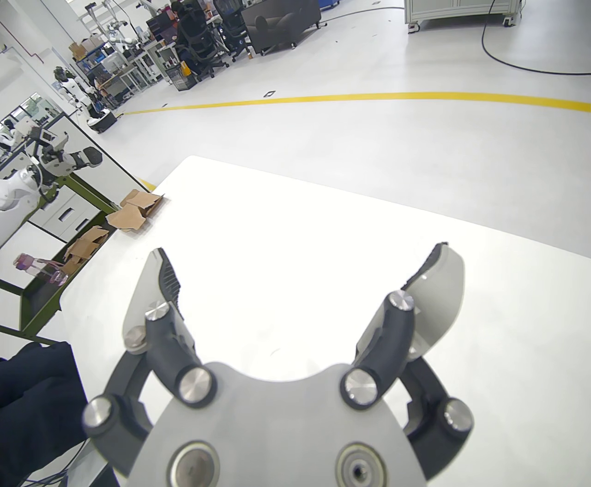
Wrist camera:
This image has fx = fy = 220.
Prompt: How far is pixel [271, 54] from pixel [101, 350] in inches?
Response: 161.1 inches

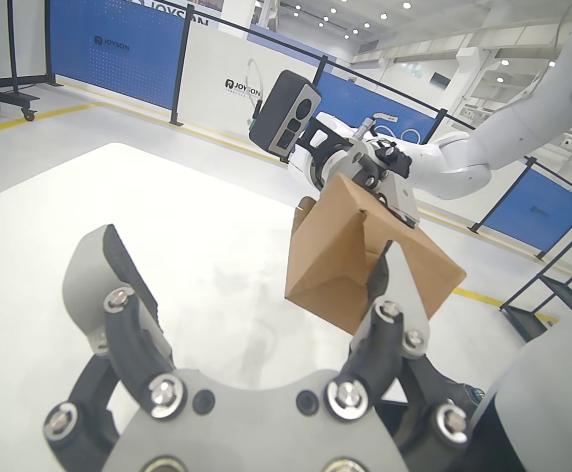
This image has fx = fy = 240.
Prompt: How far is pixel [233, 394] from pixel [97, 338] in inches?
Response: 1.9 inches

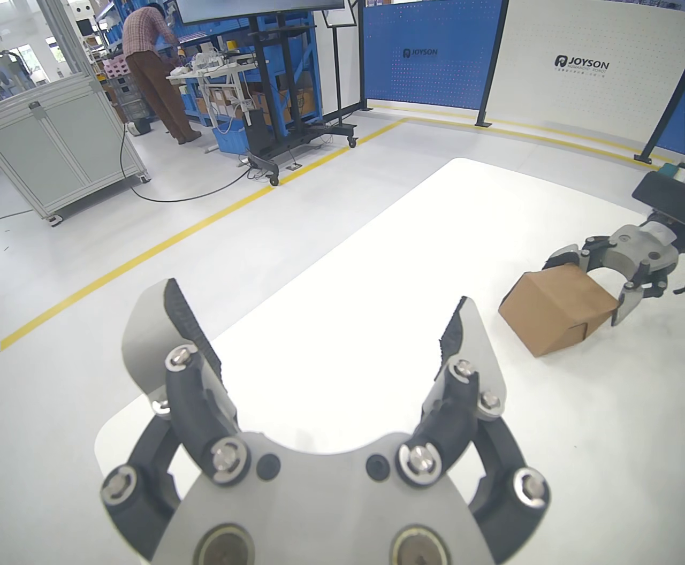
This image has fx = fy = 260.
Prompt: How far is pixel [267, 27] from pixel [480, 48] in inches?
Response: 75.5 inches

